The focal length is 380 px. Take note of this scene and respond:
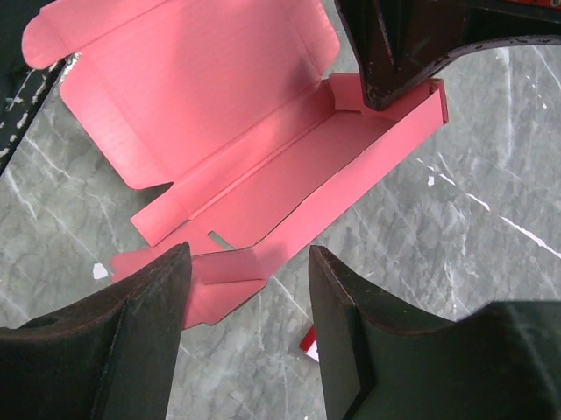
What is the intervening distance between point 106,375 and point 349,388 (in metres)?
0.050

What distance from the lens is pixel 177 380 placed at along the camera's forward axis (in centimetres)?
24.8

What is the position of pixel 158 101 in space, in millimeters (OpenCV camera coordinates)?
(-65, -58, 200)

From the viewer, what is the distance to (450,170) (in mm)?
302

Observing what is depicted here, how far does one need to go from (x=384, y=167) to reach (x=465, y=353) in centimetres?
14.5

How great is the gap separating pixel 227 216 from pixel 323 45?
12.7cm

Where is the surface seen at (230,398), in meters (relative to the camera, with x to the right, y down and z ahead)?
(-0.035, 0.130, 0.261)

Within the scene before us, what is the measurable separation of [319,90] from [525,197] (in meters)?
0.211

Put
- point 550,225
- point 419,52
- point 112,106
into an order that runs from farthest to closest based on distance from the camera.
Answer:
point 550,225
point 112,106
point 419,52

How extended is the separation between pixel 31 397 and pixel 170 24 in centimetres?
19.2

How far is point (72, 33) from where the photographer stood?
17.5 centimetres

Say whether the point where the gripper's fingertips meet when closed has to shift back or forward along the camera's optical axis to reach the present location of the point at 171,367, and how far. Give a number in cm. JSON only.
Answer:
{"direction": "back", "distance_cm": 3.0}

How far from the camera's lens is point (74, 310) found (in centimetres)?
8.4

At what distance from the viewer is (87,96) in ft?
0.601

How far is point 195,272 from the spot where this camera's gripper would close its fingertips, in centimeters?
3.0

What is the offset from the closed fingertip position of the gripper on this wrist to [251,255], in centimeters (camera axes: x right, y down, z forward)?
(0.0, 0.0, 0.2)

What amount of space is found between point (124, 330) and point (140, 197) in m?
0.165

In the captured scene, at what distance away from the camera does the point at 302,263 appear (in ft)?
0.883

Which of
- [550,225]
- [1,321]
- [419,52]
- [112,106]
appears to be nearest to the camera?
[419,52]

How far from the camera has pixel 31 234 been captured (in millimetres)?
214

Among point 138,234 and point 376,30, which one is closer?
point 376,30

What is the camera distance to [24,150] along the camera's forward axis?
20.9 cm

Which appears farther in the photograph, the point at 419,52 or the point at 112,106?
the point at 112,106

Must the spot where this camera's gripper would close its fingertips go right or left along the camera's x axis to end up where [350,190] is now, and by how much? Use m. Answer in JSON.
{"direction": "right", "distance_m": 0.043}

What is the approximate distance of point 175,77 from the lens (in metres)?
0.202

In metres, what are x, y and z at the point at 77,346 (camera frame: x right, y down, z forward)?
(-0.033, 0.022, 0.060)
